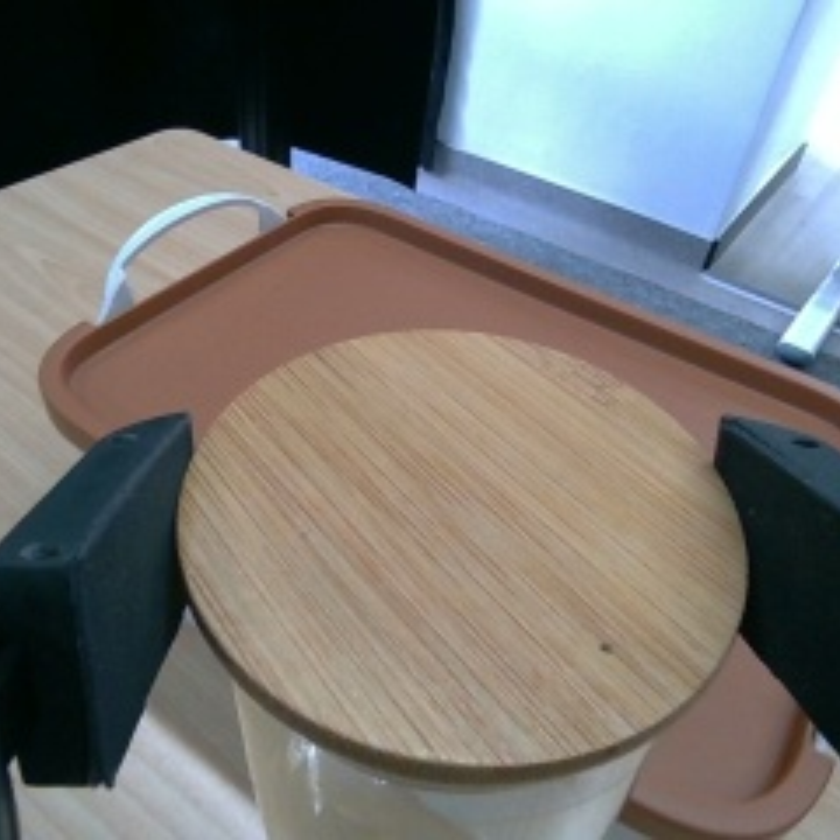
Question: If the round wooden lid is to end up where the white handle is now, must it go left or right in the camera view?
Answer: left

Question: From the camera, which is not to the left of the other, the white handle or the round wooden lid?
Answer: the round wooden lid

